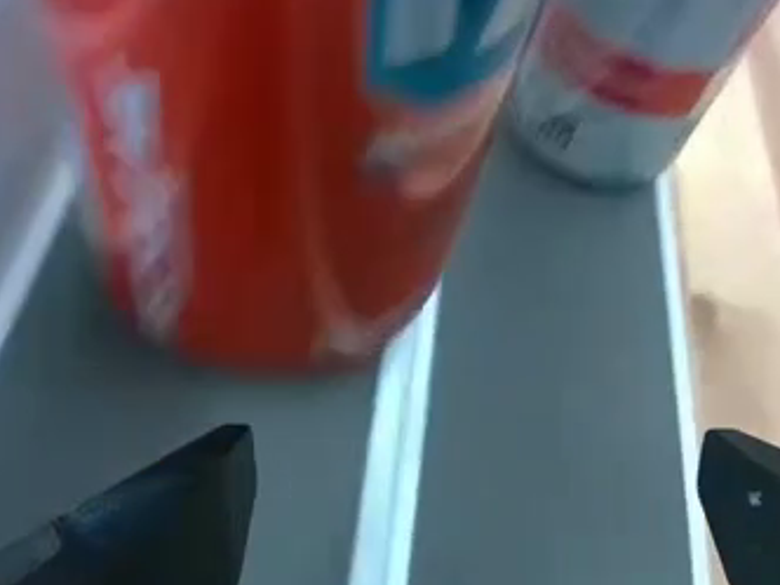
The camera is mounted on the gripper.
On the wrist cam picture, the red can at (261, 109) is away from where the fingers aim, vertically, by 5 centimetres up.
The left-right offset of the red can at (261, 109) with respect to the end effector is 3 centimetres to the left.
